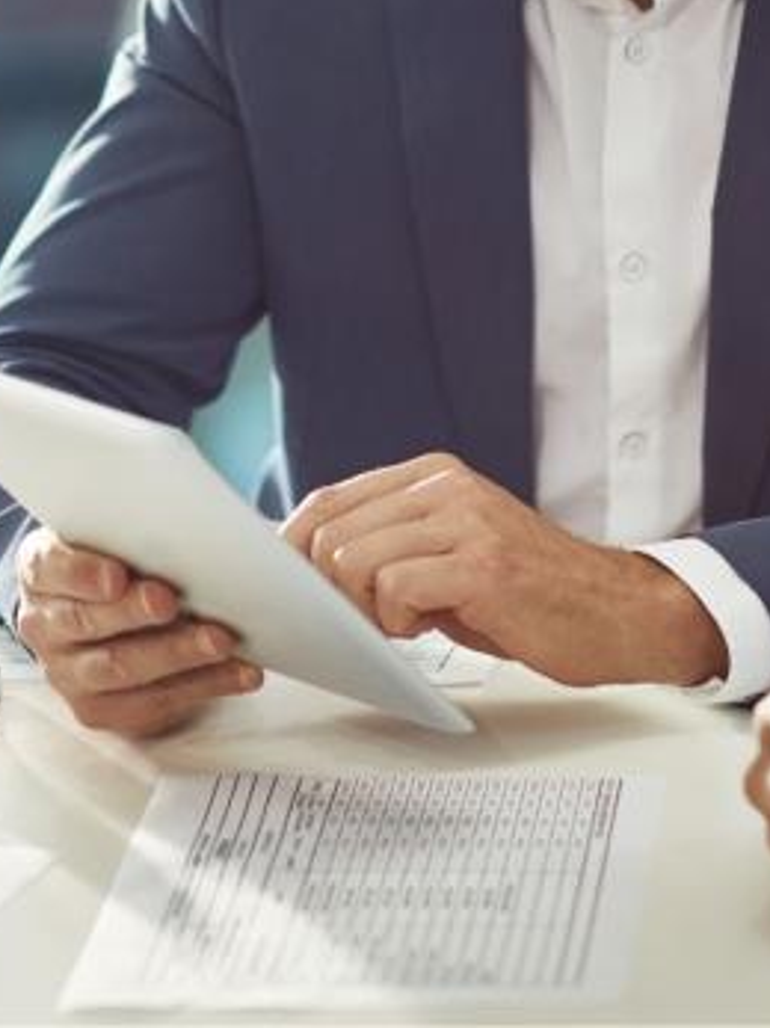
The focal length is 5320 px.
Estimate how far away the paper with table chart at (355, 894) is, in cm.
167.8
